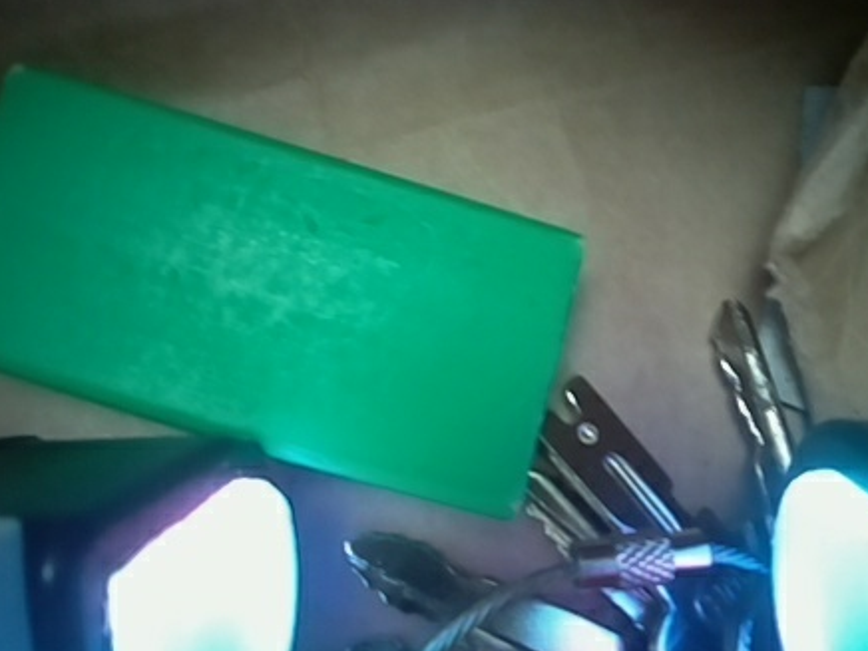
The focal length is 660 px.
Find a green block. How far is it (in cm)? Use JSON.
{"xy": [152, 261], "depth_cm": 6.1}
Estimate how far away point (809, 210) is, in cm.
7.2
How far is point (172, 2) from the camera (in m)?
0.074
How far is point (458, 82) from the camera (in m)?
0.085
